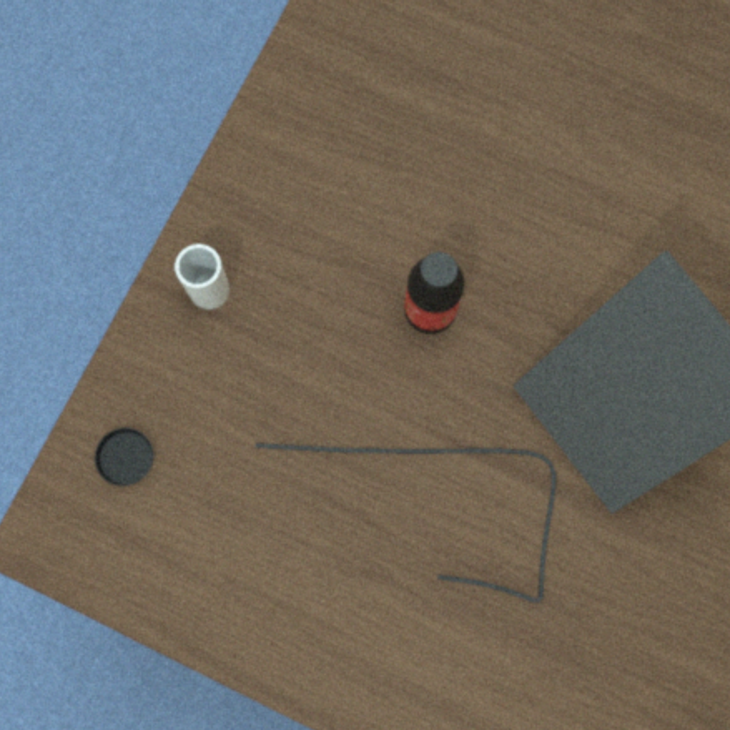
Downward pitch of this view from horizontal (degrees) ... 75
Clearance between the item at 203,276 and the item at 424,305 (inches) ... 6
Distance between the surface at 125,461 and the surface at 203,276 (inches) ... 7
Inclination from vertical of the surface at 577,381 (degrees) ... 34
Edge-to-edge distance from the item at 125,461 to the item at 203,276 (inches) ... 5
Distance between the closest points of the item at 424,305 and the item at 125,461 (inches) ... 10
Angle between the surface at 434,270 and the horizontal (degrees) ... 0
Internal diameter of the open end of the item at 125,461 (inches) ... 2
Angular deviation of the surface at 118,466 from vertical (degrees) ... 90
